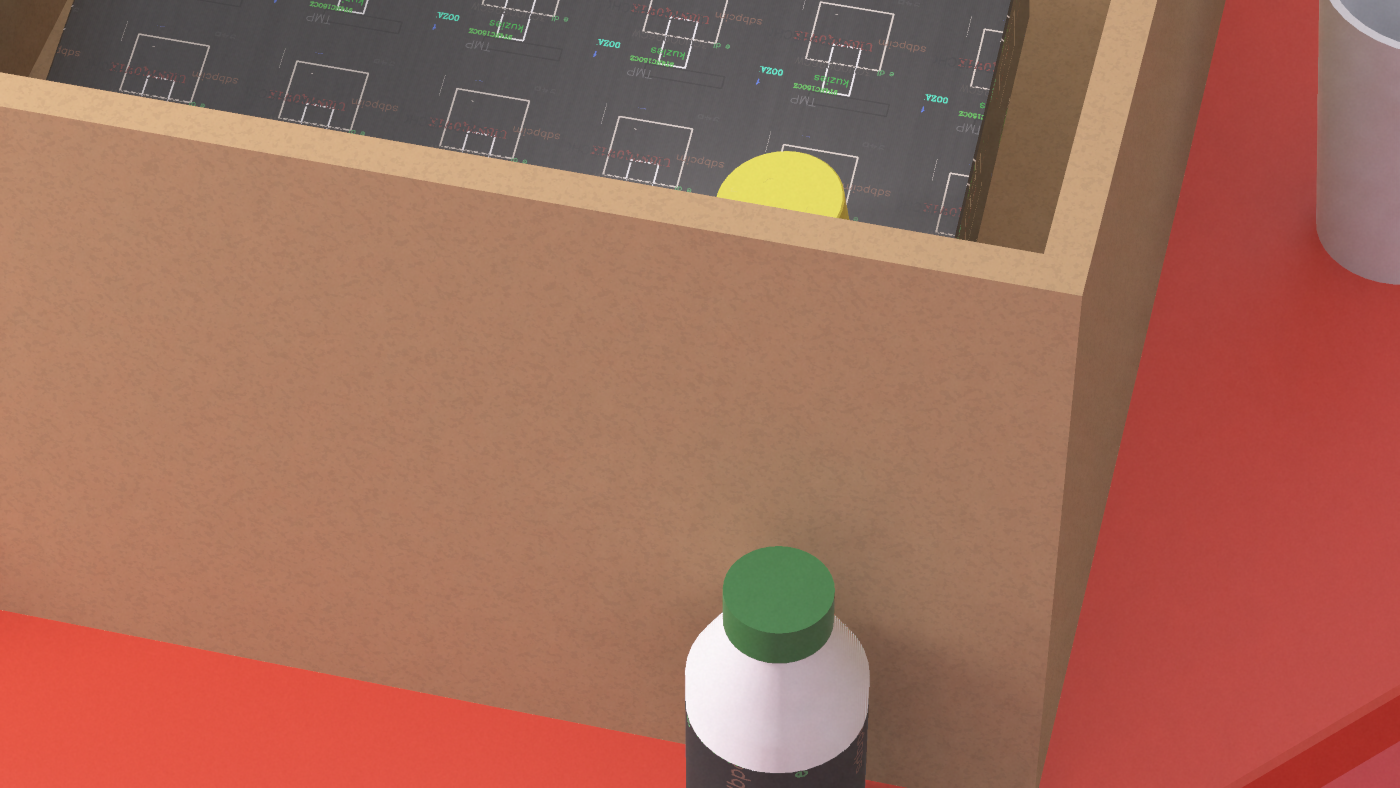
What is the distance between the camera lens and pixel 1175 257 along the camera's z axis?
135.3 centimetres

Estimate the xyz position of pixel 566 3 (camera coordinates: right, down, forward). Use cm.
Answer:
(-4.2, -12.3, 130.3)

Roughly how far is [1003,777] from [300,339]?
243 mm

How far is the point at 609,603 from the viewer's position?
1181mm

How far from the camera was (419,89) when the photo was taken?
4.241 ft

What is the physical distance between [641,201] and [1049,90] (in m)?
0.37

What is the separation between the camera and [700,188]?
1270 millimetres

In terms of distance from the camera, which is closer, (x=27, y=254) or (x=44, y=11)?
(x=27, y=254)

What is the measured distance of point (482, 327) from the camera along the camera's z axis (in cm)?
110.6

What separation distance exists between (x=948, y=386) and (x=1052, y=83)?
34.5 cm

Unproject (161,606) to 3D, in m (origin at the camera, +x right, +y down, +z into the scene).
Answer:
(-0.160, 0.063, 1.236)

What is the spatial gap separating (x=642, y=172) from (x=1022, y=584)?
0.704 ft

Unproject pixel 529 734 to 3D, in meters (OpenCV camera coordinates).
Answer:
(-0.050, 0.101, 1.225)

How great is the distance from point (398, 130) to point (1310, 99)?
1.055 ft

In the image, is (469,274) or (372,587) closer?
(469,274)

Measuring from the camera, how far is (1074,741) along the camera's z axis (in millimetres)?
1223

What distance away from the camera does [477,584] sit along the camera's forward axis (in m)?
1.19

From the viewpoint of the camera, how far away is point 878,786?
121.2 cm

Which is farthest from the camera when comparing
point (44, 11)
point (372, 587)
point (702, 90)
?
point (44, 11)

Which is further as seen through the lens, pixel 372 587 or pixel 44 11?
pixel 44 11

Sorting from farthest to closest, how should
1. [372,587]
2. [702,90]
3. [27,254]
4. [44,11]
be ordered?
[44,11], [702,90], [372,587], [27,254]

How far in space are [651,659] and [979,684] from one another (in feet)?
0.32

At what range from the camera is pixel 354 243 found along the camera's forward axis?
1.09 metres
